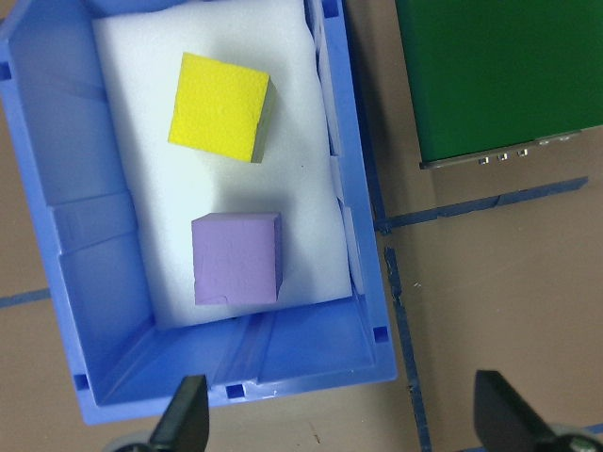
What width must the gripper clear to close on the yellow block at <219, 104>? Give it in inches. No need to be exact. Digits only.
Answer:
2
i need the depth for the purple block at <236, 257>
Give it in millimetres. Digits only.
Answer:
304
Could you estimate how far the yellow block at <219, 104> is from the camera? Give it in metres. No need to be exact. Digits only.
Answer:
0.30
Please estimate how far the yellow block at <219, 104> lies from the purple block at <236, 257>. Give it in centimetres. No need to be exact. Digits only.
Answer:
11
